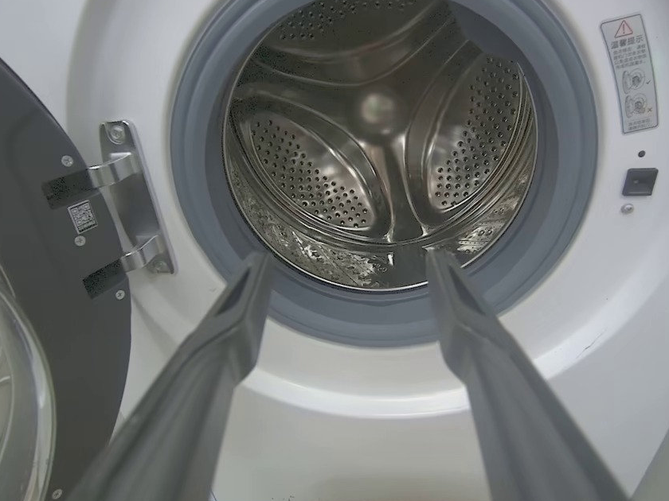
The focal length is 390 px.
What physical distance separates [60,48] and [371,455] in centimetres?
48.7

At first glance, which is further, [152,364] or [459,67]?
[459,67]

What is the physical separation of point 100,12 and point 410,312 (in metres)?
0.361

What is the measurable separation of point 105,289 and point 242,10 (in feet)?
0.771

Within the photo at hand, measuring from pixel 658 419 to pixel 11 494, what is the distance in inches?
21.67

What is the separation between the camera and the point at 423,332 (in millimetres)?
386

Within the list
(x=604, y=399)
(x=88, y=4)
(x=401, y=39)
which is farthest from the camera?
(x=401, y=39)

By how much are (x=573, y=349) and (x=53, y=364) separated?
43.0 cm

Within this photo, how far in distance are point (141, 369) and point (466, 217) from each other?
570 mm

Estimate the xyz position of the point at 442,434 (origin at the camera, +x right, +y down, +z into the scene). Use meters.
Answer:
(0.118, 0.203, 0.429)

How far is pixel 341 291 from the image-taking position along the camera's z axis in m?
0.464

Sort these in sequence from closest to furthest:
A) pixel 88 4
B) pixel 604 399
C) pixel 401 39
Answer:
pixel 88 4, pixel 604 399, pixel 401 39

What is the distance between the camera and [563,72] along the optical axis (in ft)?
0.845

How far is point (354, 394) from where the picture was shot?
437 mm

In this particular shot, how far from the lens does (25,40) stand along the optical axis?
27.8 centimetres

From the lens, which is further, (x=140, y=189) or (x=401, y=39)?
(x=401, y=39)

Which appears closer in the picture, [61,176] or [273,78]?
[61,176]

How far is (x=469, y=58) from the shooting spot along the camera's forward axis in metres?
0.608

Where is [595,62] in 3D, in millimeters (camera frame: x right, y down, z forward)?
(181, -131, 254)

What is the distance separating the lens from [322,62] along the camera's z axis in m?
0.623

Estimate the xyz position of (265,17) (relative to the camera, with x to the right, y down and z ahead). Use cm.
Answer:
(-4.8, -16.3, 26.8)

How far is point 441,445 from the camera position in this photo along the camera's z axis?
439mm

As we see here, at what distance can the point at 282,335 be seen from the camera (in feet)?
1.345
